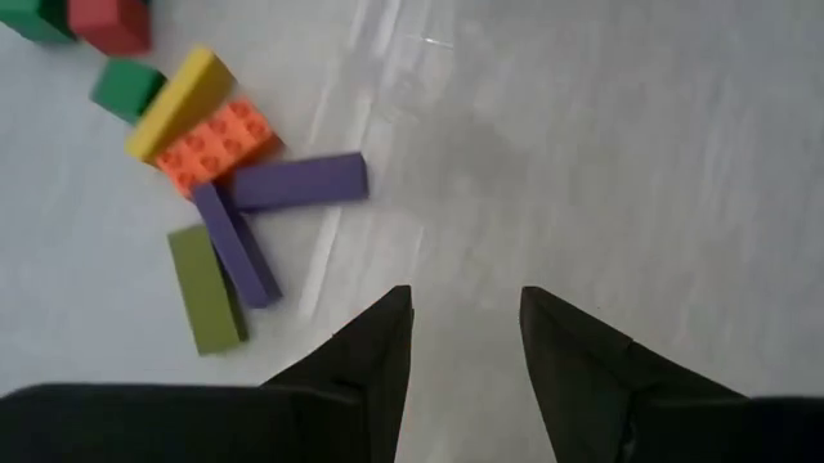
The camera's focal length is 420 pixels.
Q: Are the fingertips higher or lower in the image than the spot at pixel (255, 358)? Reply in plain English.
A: In the image, the fingertips appear higher than the spot at pixel (255, 358).
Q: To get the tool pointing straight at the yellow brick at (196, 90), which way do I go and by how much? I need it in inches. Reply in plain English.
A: Aiming the tool tip at the yellow brick at (196, 90) without moving forward requires 5.5 inches left and 2.1 inches up.
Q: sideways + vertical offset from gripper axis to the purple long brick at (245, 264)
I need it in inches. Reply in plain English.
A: The alignment correction needed for the purple long brick at (245, 264) in the end effector's frame is 4.1 inches left and 1.5 inches down.
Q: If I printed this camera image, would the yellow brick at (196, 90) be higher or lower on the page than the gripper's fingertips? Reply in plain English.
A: The yellow brick at (196, 90) is higher in the camera image.
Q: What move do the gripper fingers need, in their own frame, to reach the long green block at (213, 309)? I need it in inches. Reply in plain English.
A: The three-part move needed to put the fingertips on the long green block at (213, 309) is 4.9 inches left, 2.5 inches down and 4.2 inches forward.
